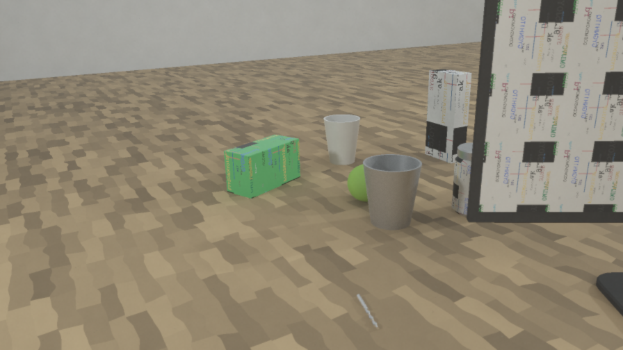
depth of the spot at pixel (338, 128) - 100 cm
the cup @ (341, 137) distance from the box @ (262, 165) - 21 cm
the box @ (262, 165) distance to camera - 87 cm
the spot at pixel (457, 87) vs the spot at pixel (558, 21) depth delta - 55 cm
